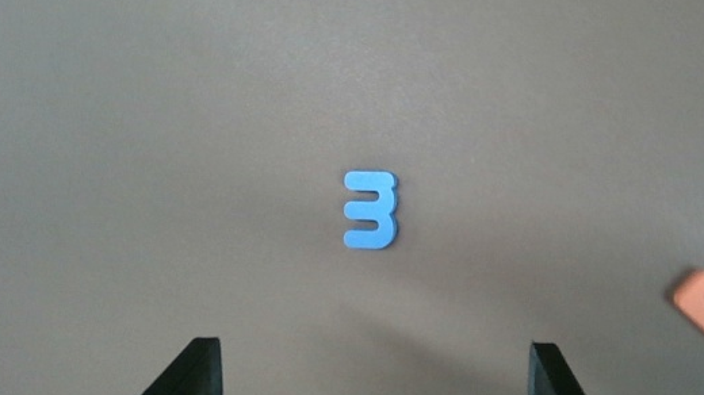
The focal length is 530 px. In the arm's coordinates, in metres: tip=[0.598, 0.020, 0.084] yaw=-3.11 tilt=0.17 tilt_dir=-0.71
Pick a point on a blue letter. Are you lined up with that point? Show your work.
Blue letter: at (379, 183)
Where the gripper would land: (412, 303)
Error right in the picture ≈ -0.013 m
Error up in the picture ≈ 0.058 m
Picture right, in the arm's axes = (cos(yaw), sin(yaw)) = (cos(-3.11), sin(-3.11)) = (-1.000, -0.032)
Picture up, in the arm's axes = (-sin(yaw), cos(yaw)) = (0.032, -1.000)
Move = error right · picture right + error up · picture up = -0.013 · (-1.000, -0.032) + 0.058 · (0.032, -1.000) = (0.015, -0.058) m
New position = tip + move = (0.598, 0.020) + (0.015, -0.058) = (0.613, -0.038) m
Distance to move = √(0.015² + (-0.058)²) = 0.060 m
Lined up (within 0.02 m)? 0.060 ≥ 0.02, so no
